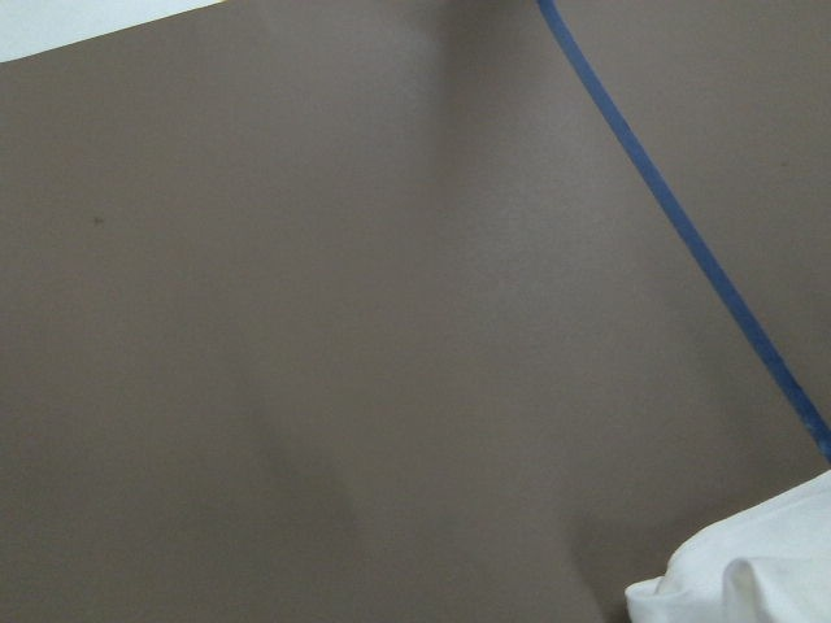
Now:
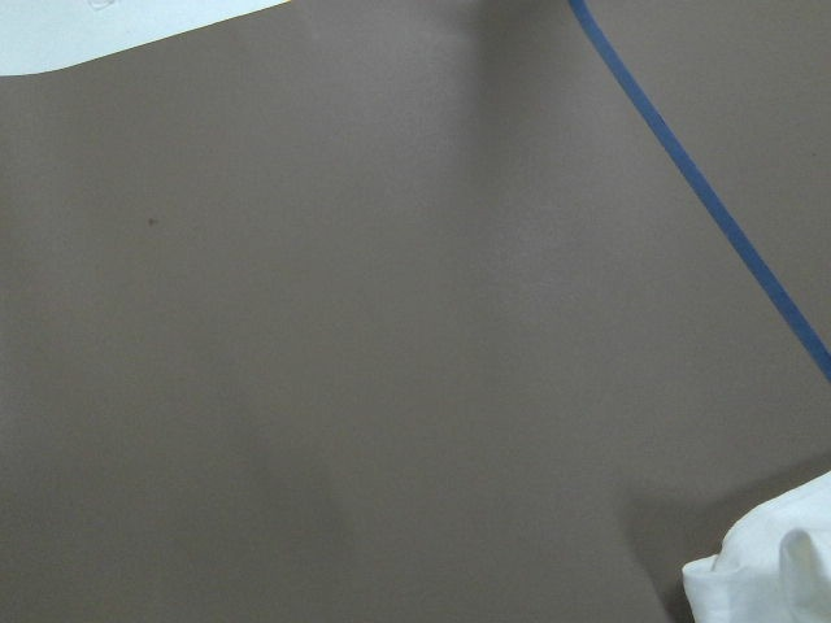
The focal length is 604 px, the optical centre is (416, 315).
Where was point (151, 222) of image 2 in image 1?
[95, 222]
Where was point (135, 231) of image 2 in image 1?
[79, 231]
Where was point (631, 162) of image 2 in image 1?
[593, 169]
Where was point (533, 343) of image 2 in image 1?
[483, 354]
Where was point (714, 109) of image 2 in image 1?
[682, 115]
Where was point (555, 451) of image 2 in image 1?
[500, 466]
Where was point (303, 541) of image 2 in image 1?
[236, 556]
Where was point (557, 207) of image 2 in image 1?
[515, 213]
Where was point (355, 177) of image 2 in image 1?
[308, 179]
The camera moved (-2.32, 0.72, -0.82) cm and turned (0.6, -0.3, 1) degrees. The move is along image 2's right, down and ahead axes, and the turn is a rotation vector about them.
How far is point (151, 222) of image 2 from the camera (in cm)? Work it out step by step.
In image 1: (95, 222)
Lens distortion: small
Without the rotation = (95, 222) rotated by (-0.6, 0.3, -1) degrees = (98, 234)
Disparity in x = 98 − 151 = -53 px
Pixels from centre = 98 − 416 = -318 px
Depth = (focal length × move right − pixels from centre × move ahead) ÷ disparity = (604 × (-2.32) − (-318) × (-0.82)) ÷ (-53) = (-1401.28 − 260.76) ÷ (-53) = -1662.04 ÷ (-53) = 31.4 cm
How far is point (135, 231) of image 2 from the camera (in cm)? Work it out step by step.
In image 1: (79, 231)
Lens distortion: small
Without the rotation = (79, 231) rotated by (-0.6, 0.3, -1) degrees = (82, 244)
Disparity in x = 82 − 135 = -53 px
Pixels from centre = 82 − 416 = -334 px
Depth = (focal length × move right − pixels from centre × move ahead) ÷ disparity = (604 × (-2.32) − (-334) × (-0.82)) ÷ (-53) = (-1401.28 − 273.88) ÷ (-53) = -1675.16 ÷ (-53) = 31.6 cm
